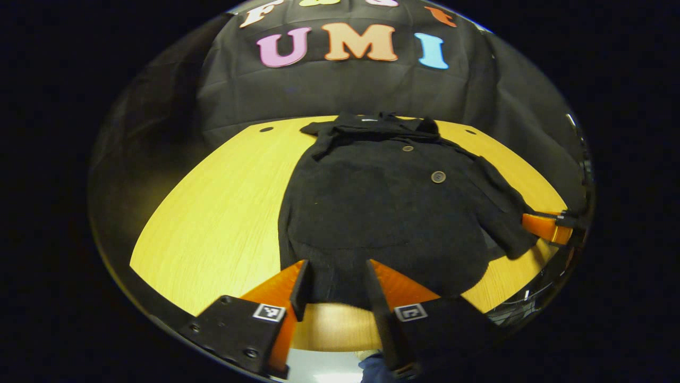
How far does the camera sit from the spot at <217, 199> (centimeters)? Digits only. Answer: 20.8
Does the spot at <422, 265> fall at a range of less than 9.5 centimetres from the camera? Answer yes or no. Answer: No.
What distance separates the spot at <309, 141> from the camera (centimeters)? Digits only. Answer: 37.6
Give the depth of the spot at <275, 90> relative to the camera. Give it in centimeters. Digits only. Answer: 64.6
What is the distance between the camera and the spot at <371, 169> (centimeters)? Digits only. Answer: 24.4
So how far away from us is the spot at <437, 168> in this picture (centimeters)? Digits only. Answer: 23.6
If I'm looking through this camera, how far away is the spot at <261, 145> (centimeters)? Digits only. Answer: 37.7
